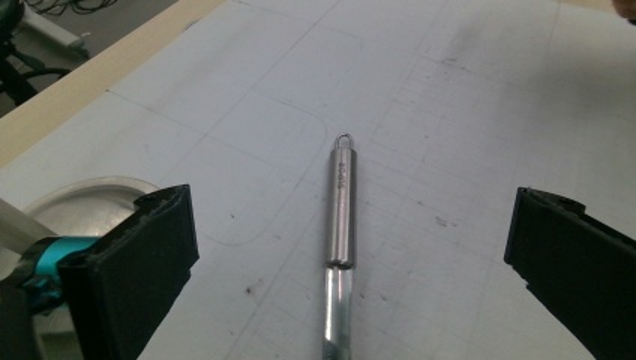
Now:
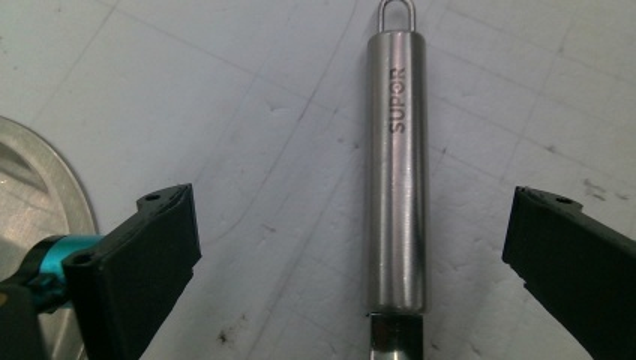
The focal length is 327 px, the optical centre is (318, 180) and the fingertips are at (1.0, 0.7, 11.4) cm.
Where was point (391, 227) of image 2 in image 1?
[338, 228]
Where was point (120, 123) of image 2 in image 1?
[203, 186]
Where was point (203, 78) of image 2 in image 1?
[248, 167]
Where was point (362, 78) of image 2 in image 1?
[327, 169]
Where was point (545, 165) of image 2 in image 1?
[416, 210]
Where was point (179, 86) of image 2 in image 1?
[235, 170]
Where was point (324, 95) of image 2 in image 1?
[309, 176]
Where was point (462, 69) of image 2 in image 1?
[376, 166]
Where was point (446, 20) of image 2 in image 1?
[369, 146]
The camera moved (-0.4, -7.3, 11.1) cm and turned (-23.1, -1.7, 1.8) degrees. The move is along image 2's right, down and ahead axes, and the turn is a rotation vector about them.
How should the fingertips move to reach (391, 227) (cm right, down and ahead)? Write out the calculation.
Same point in image 1: (338, 228)
Lens distortion: small
With the camera's turn undone = (338, 228) rotated by (23.1, 1.7, -1.8) degrees = (348, 93)
Parallax in y = 93 - 227 = -134 px
Pixels from centre = 93 - 180 = -87 px
Depth = (focal length · move down - pixels from centre · move ahead) / parallax = (327 · (-7.3) - (-87) · 11.1) / (-134) = (-2387.1 - (-965.7)) / (-134) = -1421.4 / (-134) = 10.6 cm
Right of the camera = (x - centre x) · depth / focal length = (391 - 318) · 10.6 / 327 = 2.4 cm
Down from the camera = (y - centre y) · depth / focal length = (227 - 180) · 10.6 / 327 = 1.5 cm
From the fingertips = (right, down, depth) - fingertips = (2.4, 1.5, 10.6) - (1.0, 0.7, 11.4) = (1.4, 0.8, -0.8) cm
Is that point where the fingertips would close? yes
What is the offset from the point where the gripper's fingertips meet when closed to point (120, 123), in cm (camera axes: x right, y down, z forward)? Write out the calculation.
Same point in image 1: (203, 186)
Lens distortion: small
With the camera's turn undone = (203, 186) rotated by (23.1, 1.7, -1.8) degrees = (204, 52)
Parallax in x = 204 - 120 = 84 px
Pixels from centre = 204 - 318 = -114 px
Depth = (focal length · move right - pixels from centre · move ahead) / parallax = (327 · (-0.4) - (-114) · 11.1) / 84 = (-130.8 - (-1265.4)) / 84 = 1134.6 / 84 = 13.5 cm
Right of the camera = (x - centre x) · depth / focal length = (120 - 318) · 13.5 / 327 = -8.2 cm
Down from the camera = (y - centre y) · depth / focal length = (123 - 180) · 13.5 / 327 = -2.4 cm
From the fingertips = (right, down, depth) - fingertips = (-8.2, -2.4, 13.5) - (1.0, 0.7, 11.4) = (-9.2, -3.1, 2.1) cm
Is that point where the fingertips would close? no
